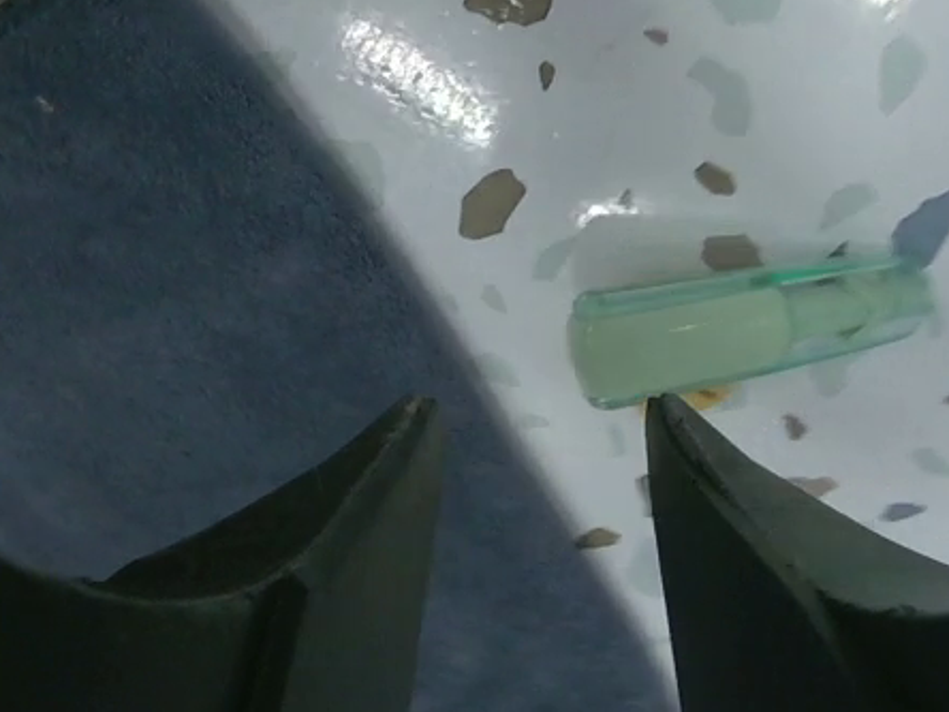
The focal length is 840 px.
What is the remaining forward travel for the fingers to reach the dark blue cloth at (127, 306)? about 0.053 m
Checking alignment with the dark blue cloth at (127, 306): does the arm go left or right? left
